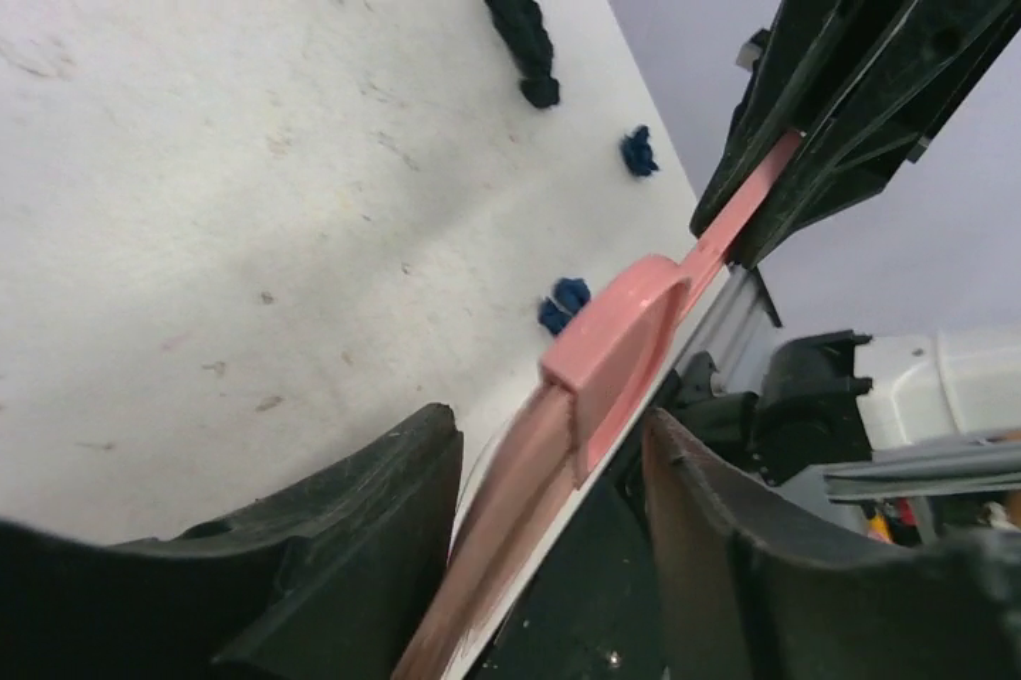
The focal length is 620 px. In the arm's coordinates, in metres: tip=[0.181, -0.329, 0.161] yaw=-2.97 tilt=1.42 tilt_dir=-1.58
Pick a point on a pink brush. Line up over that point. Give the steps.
Pink brush: pixel (607, 354)
Going straight down, the gripper lands at: (257, 494)
Gap right in the picture ≈ -0.018 m (as if seen from straight overhead; perspective puts the point's pixel right of the landing spot)
Gap up in the picture ≈ 0.001 m
Picture right, in the arm's axes = (cos(yaw), sin(yaw)) = (cos(-2.97), sin(-2.97)) = (-0.985, -0.171)
Picture up, in the arm's axes = (-sin(yaw), cos(yaw)) = (0.171, -0.985)
Move = gap right × picture right + gap up × picture up = -0.018 × (-0.985, -0.171) + 0.001 × (0.171, -0.985) = (0.018, 0.002) m
New position = tip + move = (0.181, -0.329) + (0.018, 0.002) = (0.199, -0.327) m
Distance to move = √(0.018² + 0.002²) = 0.018 m
Lined up before moving (within 0.02 m)? 0.018 < 0.02, so yes
